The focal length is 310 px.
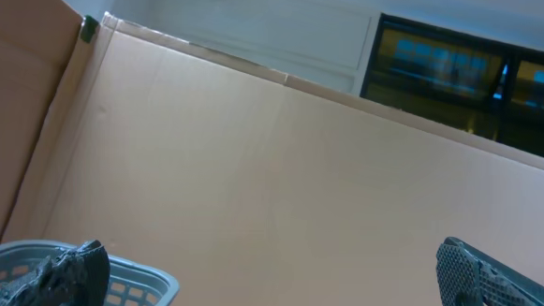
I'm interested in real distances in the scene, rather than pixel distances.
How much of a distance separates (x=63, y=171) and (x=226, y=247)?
0.46m

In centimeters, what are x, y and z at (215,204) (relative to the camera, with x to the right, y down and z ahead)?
(-14.3, 13.1, 78.1)

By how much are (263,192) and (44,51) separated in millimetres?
594

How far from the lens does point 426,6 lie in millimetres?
2240

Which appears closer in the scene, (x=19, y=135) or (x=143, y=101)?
(x=19, y=135)

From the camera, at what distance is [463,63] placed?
242.5cm

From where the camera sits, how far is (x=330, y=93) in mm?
806

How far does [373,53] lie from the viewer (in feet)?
8.17

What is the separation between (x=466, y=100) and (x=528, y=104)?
18.70 inches

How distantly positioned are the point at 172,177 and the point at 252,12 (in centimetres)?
220.9

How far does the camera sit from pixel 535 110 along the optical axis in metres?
2.34

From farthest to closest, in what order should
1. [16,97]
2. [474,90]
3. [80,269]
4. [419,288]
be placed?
1. [474,90]
2. [419,288]
3. [16,97]
4. [80,269]

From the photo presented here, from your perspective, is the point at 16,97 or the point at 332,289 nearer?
the point at 16,97

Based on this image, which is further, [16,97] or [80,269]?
[16,97]

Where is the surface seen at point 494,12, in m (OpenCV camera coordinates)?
(1.569, -0.988, 2.065)

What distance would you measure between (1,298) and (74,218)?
2.798 ft

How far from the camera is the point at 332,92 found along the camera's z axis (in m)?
0.81

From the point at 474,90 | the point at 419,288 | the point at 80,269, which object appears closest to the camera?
the point at 80,269

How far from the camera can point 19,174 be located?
0.69 m

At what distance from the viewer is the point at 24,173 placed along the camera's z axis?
27.61 inches

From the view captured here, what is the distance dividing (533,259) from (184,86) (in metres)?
1.01

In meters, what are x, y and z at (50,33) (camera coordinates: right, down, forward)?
(-0.495, -0.267, 0.679)

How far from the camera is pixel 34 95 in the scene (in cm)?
68.3
